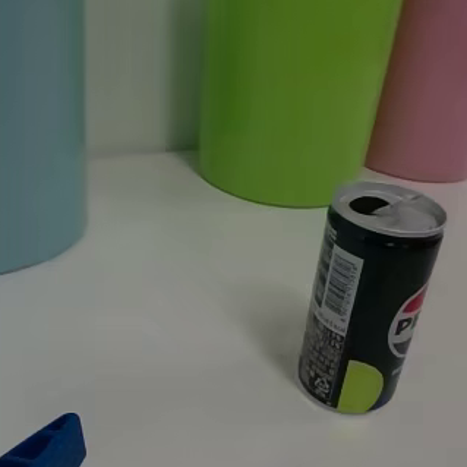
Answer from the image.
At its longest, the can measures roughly 11.4 centimetres.
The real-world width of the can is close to 5.0 centimetres.
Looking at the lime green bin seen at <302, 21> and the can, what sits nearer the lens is the can.
